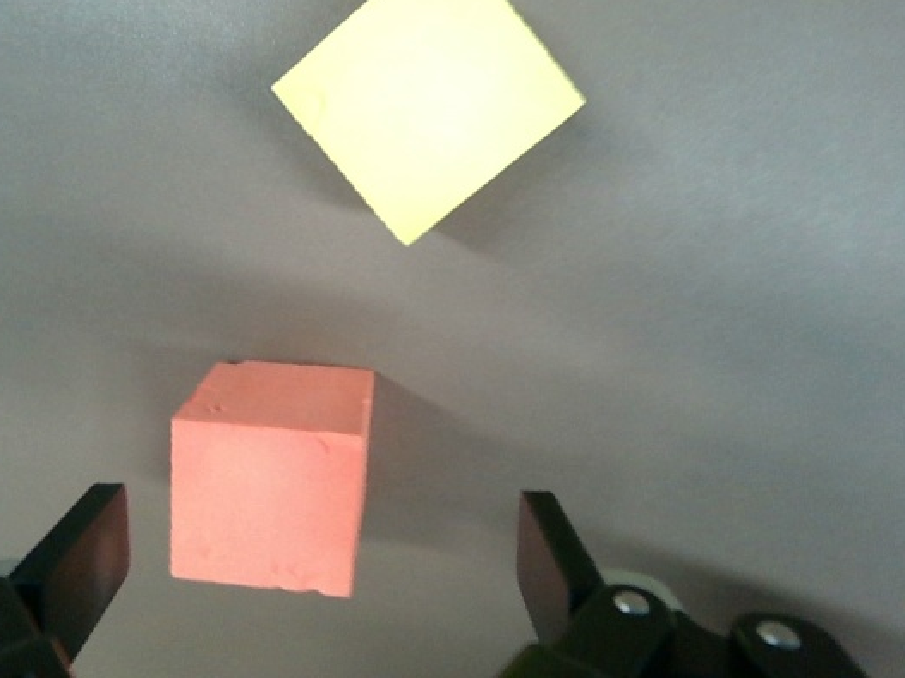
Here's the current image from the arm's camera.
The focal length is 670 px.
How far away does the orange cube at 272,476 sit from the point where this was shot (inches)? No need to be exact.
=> 8
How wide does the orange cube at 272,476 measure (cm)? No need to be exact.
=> 6
